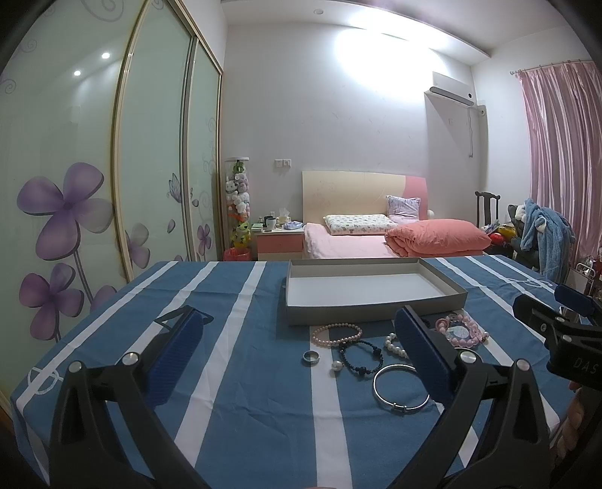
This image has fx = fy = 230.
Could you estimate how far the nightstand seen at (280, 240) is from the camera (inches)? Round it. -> 85
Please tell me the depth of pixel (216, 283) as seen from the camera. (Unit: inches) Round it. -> 18
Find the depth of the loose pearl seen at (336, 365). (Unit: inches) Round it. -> 10
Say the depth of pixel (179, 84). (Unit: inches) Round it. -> 46
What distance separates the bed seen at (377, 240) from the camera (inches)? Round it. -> 74
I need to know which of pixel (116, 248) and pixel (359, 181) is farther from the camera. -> pixel (359, 181)
